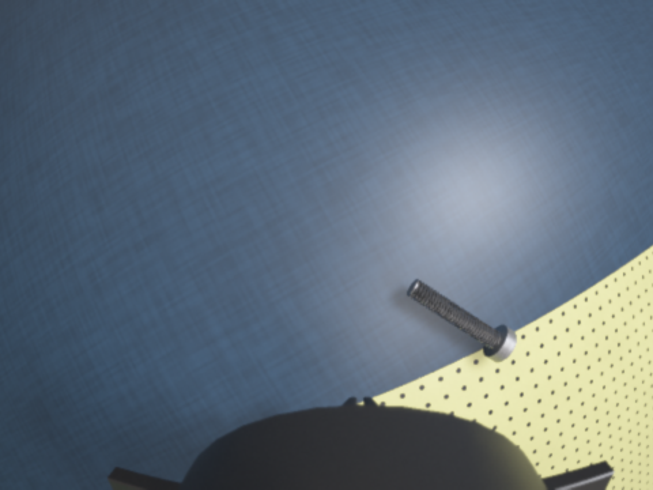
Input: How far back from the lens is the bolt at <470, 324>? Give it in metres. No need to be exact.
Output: 0.16 m
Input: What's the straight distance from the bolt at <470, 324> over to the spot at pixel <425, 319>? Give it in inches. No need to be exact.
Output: 1 in
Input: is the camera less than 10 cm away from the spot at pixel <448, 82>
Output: no
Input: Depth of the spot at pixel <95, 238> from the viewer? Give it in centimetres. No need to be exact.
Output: 17 cm
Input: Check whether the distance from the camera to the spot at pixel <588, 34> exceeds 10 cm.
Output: yes
